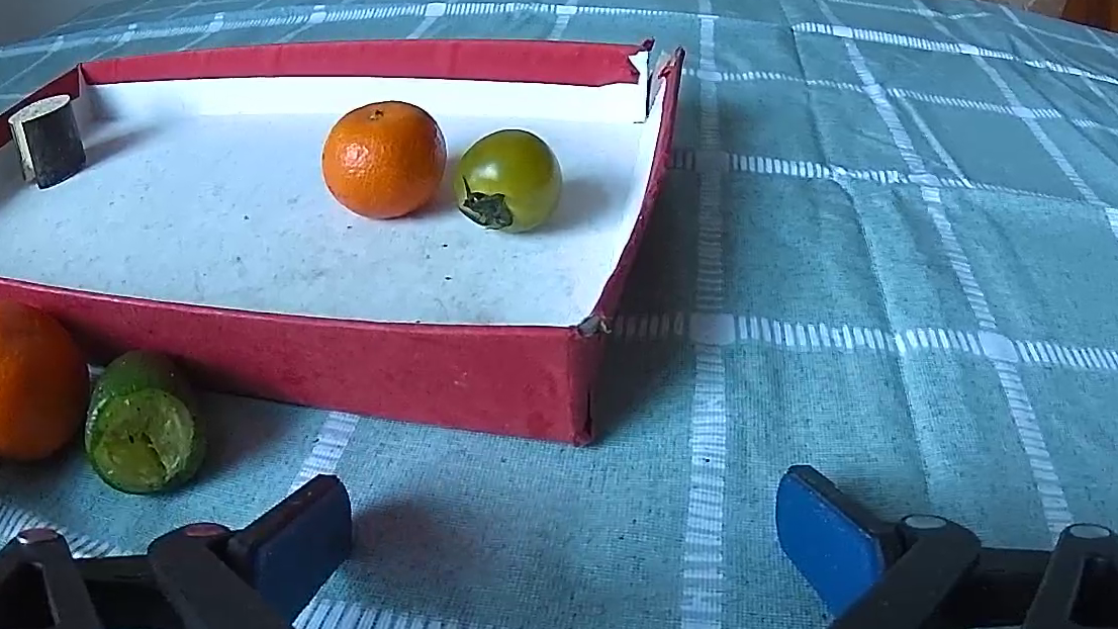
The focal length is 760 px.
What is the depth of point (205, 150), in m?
0.304
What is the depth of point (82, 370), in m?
0.170
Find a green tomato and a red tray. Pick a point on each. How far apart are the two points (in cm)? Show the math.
Green tomato: pixel (508, 180), depth ≈ 23.0 cm
Red tray: pixel (369, 355), depth ≈ 16.2 cm
Offset across the image ≈ 5.5 cm
Depth offset = 23.0 - 16.2 = 6.8 cm
Straight-line distance = √(offset across the image² + depth offset²) = √(5.5² + 6.8²) = 8.7 cm
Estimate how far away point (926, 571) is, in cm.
7.7
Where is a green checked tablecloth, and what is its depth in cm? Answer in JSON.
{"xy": [925, 259], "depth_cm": 23.1}
